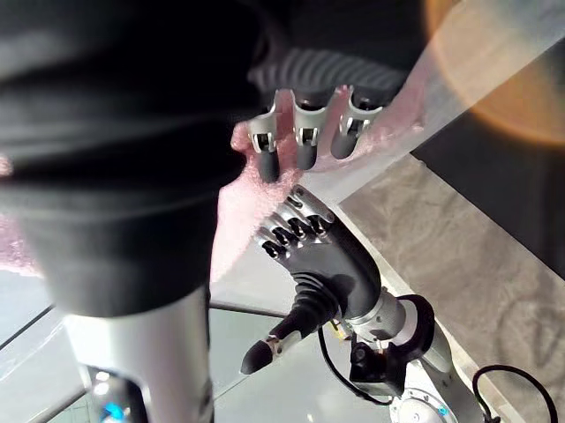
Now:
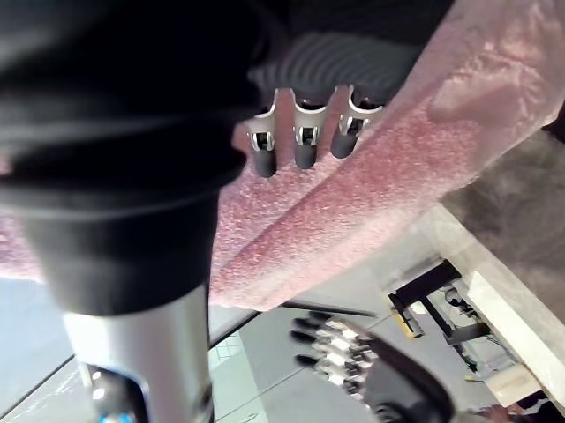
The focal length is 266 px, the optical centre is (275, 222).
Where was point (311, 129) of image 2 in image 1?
on the gripper
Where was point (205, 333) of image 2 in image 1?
on the gripper
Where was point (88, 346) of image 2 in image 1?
on the gripper
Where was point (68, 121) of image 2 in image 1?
on the gripper
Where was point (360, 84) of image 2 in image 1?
on the gripper
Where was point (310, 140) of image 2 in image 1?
on the gripper
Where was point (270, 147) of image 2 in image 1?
on the gripper
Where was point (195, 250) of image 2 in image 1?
on the gripper
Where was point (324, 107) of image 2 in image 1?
on the gripper
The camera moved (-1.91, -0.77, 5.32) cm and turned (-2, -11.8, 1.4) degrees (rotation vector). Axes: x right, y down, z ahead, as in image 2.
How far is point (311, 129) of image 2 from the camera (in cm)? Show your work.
Same point in image 1: it moves with the camera, so can't triangulate
Estimated depth ≈ 13.0 cm
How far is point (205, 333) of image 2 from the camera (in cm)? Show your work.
Same point in image 1: it moves with the camera, so can't triangulate
Estimated depth ≈ 8.6 cm
